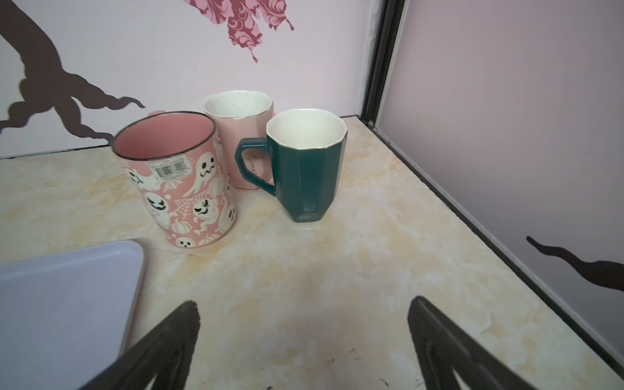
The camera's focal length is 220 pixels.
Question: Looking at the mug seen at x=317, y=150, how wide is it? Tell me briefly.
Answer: 101 mm or so.

